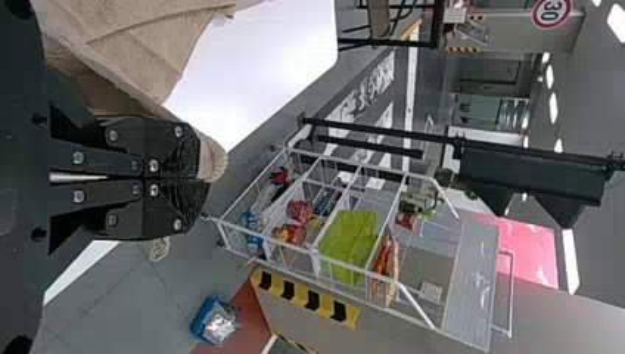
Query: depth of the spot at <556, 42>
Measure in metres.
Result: Approximately 7.067m.
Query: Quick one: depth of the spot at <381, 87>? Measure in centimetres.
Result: It's 405.0cm away.
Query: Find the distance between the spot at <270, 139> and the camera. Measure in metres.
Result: I'd say 2.157m.
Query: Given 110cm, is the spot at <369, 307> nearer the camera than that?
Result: no
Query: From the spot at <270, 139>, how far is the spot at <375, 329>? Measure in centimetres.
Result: The distance is about 136.7cm.
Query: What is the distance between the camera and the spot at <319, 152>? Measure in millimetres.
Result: The depth is 2814mm.
